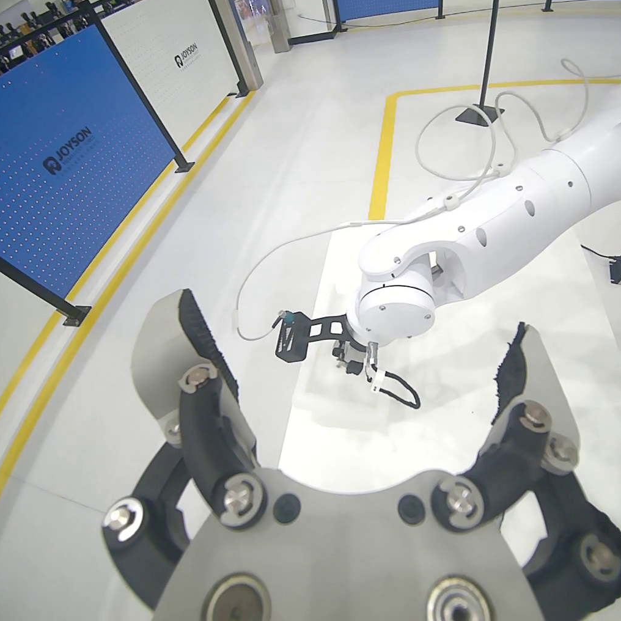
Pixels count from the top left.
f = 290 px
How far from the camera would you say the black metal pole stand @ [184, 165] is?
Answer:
248.1 cm
